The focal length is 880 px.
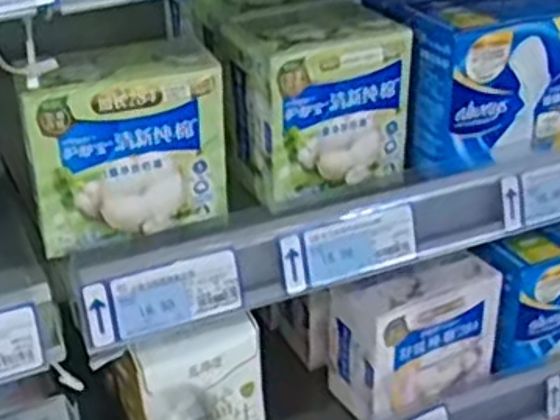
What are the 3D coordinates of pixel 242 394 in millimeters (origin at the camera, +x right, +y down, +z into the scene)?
(-27, 131, 625)

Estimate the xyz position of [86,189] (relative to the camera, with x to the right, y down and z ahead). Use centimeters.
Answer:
(-11.2, -1.2, 50.6)

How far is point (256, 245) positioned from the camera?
53.1 cm

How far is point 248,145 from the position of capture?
22.78 inches

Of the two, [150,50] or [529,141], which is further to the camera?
[529,141]

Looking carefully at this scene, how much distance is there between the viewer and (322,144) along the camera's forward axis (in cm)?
55.8

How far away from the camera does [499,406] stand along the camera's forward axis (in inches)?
28.05

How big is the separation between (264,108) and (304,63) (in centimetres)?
3.8

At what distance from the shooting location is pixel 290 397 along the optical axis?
0.782 metres

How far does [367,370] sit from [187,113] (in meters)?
0.260

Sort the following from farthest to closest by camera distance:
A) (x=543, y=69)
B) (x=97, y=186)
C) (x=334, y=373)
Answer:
(x=334, y=373) > (x=543, y=69) > (x=97, y=186)

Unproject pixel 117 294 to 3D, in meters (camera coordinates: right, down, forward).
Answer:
(-0.092, 0.048, 0.497)

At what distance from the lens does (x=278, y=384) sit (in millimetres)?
785

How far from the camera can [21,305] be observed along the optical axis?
1.570 feet

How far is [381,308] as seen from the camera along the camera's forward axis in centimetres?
64.0

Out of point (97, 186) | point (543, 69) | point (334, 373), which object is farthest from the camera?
point (334, 373)

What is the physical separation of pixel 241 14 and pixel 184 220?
14.7 cm

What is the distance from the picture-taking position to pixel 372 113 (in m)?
0.565

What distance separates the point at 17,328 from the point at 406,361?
0.305m

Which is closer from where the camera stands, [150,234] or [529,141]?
[150,234]

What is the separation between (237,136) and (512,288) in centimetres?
25.5

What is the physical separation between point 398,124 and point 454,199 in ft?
0.200

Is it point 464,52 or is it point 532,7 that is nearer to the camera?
point 464,52
